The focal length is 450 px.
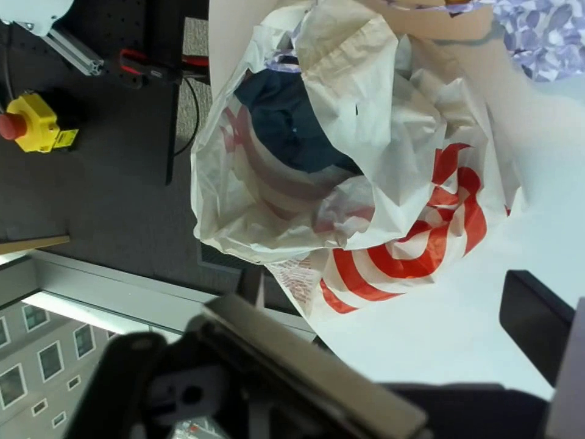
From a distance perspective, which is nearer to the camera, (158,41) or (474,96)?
(474,96)

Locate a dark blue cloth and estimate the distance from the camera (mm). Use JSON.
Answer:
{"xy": [289, 122], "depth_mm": 519}

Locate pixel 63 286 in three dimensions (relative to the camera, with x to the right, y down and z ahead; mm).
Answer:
(-1059, 309, 2084)

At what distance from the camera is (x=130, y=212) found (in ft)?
5.880

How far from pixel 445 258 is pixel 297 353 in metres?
0.398

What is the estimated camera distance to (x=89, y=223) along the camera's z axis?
1910 millimetres

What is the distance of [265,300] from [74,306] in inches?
40.93

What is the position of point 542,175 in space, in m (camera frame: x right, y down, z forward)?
(0.262, -0.046, 0.465)

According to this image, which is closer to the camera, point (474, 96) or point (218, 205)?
point (474, 96)

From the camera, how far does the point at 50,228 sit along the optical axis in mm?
2036

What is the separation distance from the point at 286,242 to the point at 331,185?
0.093 m

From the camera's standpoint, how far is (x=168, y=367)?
0.099m

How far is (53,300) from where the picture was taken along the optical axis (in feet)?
7.090

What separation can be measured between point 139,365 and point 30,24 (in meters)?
0.700

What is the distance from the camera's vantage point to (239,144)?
1.840 ft

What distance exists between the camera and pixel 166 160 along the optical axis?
0.679 meters

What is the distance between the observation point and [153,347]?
0.099 m

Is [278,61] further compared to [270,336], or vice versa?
[278,61]
